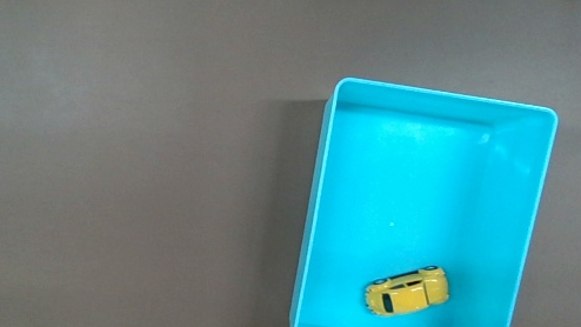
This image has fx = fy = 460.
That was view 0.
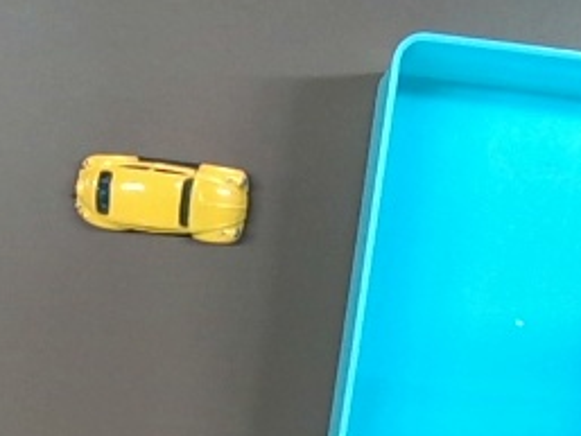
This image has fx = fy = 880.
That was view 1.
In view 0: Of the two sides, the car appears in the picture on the right.
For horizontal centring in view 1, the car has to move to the right.
